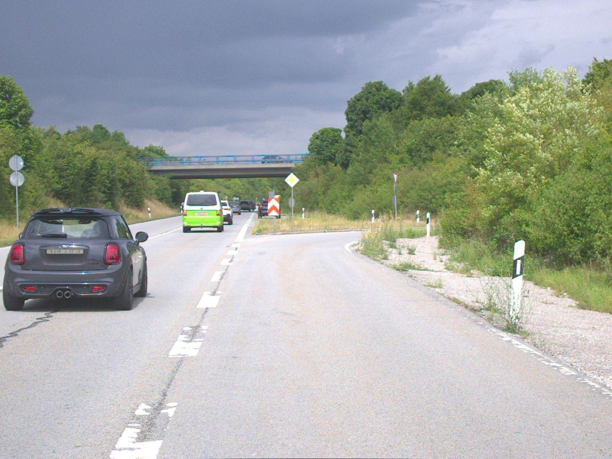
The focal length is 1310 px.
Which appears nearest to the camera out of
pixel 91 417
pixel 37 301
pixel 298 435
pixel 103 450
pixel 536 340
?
pixel 103 450

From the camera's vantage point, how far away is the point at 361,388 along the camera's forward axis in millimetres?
10249

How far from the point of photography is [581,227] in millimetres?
28057

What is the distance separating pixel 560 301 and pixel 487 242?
55.7ft

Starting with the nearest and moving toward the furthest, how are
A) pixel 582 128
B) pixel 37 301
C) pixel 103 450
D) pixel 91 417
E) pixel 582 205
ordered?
pixel 103 450 < pixel 91 417 < pixel 37 301 < pixel 582 205 < pixel 582 128

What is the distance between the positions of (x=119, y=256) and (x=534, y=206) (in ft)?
56.8

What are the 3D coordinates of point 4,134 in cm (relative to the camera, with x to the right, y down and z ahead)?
(-1470, -461, 6393)

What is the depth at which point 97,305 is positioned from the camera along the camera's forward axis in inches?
704

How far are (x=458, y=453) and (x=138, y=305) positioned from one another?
35.7ft

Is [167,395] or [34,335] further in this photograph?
[34,335]

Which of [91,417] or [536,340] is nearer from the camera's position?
[91,417]

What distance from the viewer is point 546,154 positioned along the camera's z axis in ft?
109

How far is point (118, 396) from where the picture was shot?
993cm

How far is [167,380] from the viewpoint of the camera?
10.7 metres

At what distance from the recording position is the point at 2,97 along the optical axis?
254 feet

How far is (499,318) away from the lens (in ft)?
55.0

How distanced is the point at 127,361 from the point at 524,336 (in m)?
4.53

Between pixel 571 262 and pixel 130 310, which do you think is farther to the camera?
pixel 571 262

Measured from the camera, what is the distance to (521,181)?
3389cm

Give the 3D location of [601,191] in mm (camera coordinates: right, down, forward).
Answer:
(5991, -759, 26563)

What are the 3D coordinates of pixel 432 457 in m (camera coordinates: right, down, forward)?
(0.74, 1.31, 7.60)

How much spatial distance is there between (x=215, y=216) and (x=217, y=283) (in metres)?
39.3

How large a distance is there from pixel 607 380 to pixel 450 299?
824 cm
